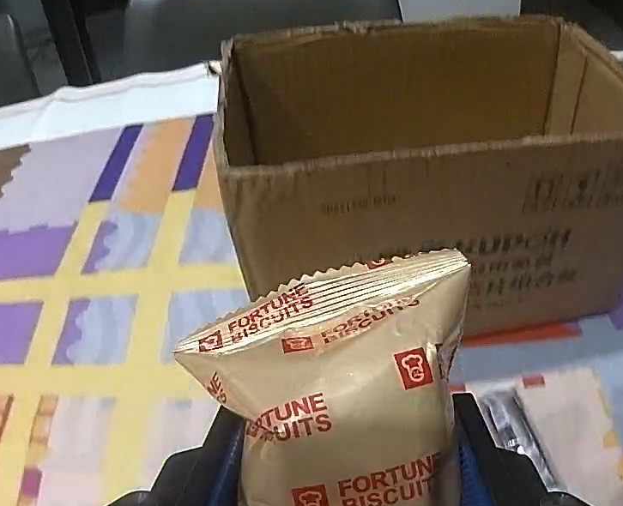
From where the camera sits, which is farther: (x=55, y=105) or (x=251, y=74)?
(x=55, y=105)

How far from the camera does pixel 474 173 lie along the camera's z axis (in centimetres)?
22.0

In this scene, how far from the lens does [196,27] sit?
65.5 centimetres

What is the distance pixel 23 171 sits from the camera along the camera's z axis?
21.19 inches

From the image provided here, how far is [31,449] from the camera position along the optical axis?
0.970ft

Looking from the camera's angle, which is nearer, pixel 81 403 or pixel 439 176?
pixel 439 176

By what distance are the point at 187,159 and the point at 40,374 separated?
25.3 centimetres

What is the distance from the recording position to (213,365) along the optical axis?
0.338 feet

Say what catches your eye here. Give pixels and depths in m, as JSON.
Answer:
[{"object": "patterned cloth", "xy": [10, 292], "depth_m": 0.401}, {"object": "biscuit packet", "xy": [346, 429], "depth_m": 0.085}]

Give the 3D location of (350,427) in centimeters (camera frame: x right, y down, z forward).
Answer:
(0.6, 2.9, 8.5)

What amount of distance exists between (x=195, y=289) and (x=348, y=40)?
204mm

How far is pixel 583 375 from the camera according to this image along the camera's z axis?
0.293 meters

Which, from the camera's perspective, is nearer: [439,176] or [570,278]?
[439,176]

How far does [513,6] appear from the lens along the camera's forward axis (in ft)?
4.264

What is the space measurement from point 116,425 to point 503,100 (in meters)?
0.347

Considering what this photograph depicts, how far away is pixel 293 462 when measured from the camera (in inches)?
3.36

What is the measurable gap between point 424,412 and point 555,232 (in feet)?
0.651

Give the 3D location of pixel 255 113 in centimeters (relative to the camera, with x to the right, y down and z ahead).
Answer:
(-3.9, -9.5, 35.1)
